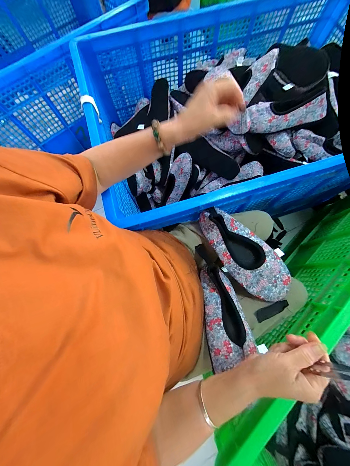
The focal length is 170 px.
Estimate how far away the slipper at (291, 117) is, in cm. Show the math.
Opposite edges: (250, 123), (327, 101)
Real size parallel to the image plane ≈ 25.7 cm
Size in pixels = sqrt((327 - 250)^2 + (123 - 101)^2) = 80 px
Distance from the camera = focal length * real size / size in pixels = 170 * 25.7 / 80 = 54.6 cm
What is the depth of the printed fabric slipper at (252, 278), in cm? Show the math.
Opposite edges: (202, 212), (285, 296)
Real size parallel to the image plane ≈ 27.7 cm
Size in pixels = sqrt((285 - 202)^2 + (296 - 212)^2) = 118 px
Distance from the camera = focal length * real size / size in pixels = 170 * 27.7 / 118 = 39.9 cm
